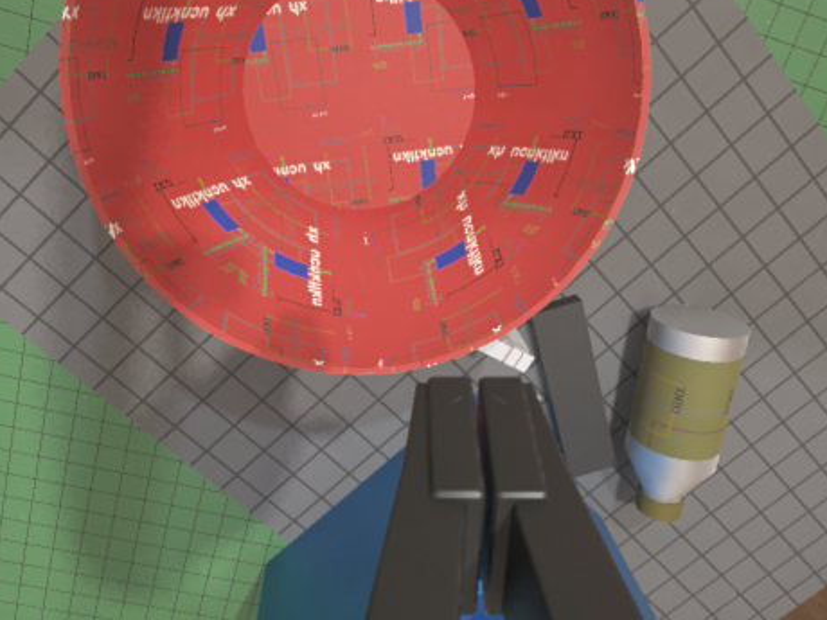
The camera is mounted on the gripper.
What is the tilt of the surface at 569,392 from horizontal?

0 degrees.

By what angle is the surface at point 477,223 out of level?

60 degrees.

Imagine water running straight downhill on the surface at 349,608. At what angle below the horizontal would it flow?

90 degrees.

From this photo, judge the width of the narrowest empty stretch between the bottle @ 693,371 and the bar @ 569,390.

8 mm.

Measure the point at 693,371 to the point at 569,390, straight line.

80 mm.

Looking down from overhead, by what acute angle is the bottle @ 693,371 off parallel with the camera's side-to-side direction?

86 degrees.

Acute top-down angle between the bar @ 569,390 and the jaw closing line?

74 degrees.

